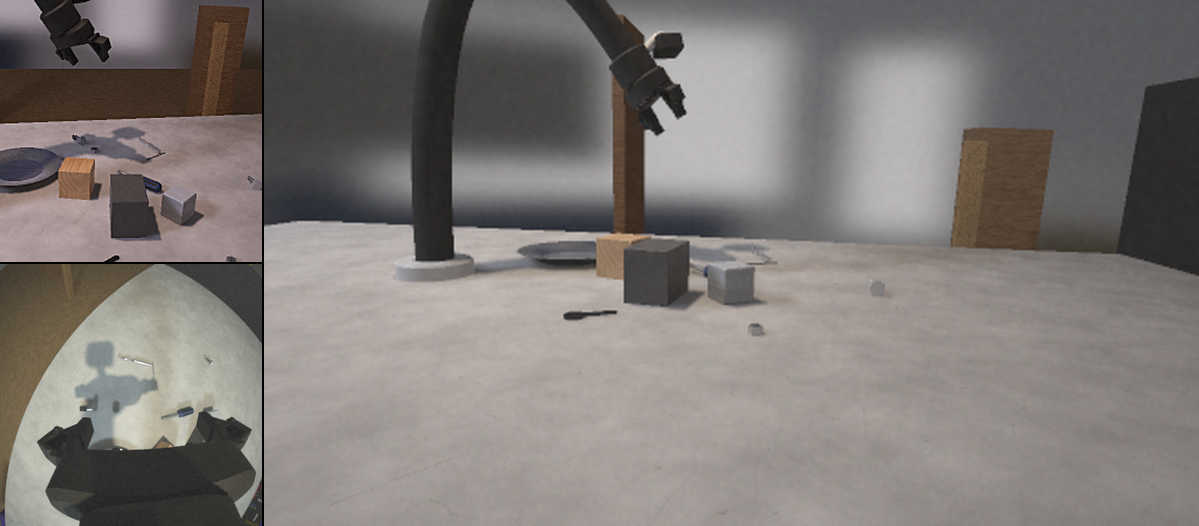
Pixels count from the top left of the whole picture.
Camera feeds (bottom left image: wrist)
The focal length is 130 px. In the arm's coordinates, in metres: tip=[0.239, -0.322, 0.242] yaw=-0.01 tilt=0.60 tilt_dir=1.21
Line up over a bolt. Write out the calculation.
Bolt: at (89, 408)
Spot straight below the gripper: (121, 418)
Offset right in the image: about -0.072 m
Offset up in the image: about 0.025 m
Image right, in the arm's axes = (cos(yaw), sin(yaw)) = (cos(-0.01), sin(-0.01)) = (1.000, -0.010)
Image up, in the arm's axes = (-sin(yaw), cos(yaw)) = (0.010, 1.000)
Move = offset right * image right + offset up * image up = -0.072 * (1.000, -0.010) + 0.025 * (0.010, 1.000) = (-0.072, 0.026) m
Target = tip + move = (0.239, -0.322) + (-0.072, 0.026) = (0.167, -0.296) m
Length of the move = sqrt((-0.072)^2 + 0.026^2) = 0.077 m
Lined up before the move (within 0.02 m)? 0.077 >= 0.02, so no
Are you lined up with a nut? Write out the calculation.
Nut: at (118, 408)
Spot straight below the gripper: (121, 418)
Offset right in the image: about -0.007 m
Offset up in the image: about 0.025 m
Image right, in the arm's axes = (cos(yaw), sin(yaw)) = (cos(-0.01), sin(-0.01)) = (1.000, -0.010)
Image up, in the arm's axes = (-sin(yaw), cos(yaw)) = (0.010, 1.000)
Move = offset right * image right + offset up * image up = -0.007 * (1.000, -0.010) + 0.025 * (0.010, 1.000) = (-0.007, 0.025) m
Target = tip + move = (0.239, -0.322) + (-0.007, 0.025) = (0.232, -0.297) m
Length of the move = sqrt((-0.007)^2 + 0.025^2) = 0.026 m
Lined up (within 0.02 m)? 0.026 >= 0.02, so no
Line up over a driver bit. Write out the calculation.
Driver bit: at (153, 372)
Spot straight below the gripper: (121, 418)
Offset right in the image: about 0.087 m
Offset up in the image: about 0.116 m
Image right, in the arm's axes = (cos(yaw), sin(yaw)) = (cos(-0.01), sin(-0.01)) = (1.000, -0.010)
Image up, in the arm's axes = (-sin(yaw), cos(yaw)) = (0.010, 1.000)
Move = offset right * image right + offset up * image up = 0.087 * (1.000, -0.010) + 0.116 * (0.010, 1.000) = (0.088, 0.115) m
Target = tip + move = (0.239, -0.322) + (0.088, 0.115) = (0.327, -0.207) m
Length of the move = sqrt(0.088^2 + 0.115^2) = 0.145 m
Lined up before the move (within 0.02 m)? 0.145 >= 0.02, so no
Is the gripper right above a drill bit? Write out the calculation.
Drill bit: at (136, 361)
Spot straight below the gripper: (121, 418)
Offset right in the image: about 0.041 m
Offset up in the image: about 0.141 m
Image right, in the arm's axes = (cos(yaw), sin(yaw)) = (cos(-0.01), sin(-0.01)) = (1.000, -0.010)
Image up, in the arm's axes = (-sin(yaw), cos(yaw)) = (0.010, 1.000)
Move = offset right * image right + offset up * image up = 0.041 * (1.000, -0.010) + 0.141 * (0.010, 1.000) = (0.042, 0.141) m
Target = tip + move = (0.239, -0.322) + (0.042, 0.141) = (0.281, -0.181) m
Length of the move = sqrt(0.042^2 + 0.141^2) = 0.147 m
Lined up (within 0.02 m)? 0.147 >= 0.02, so no
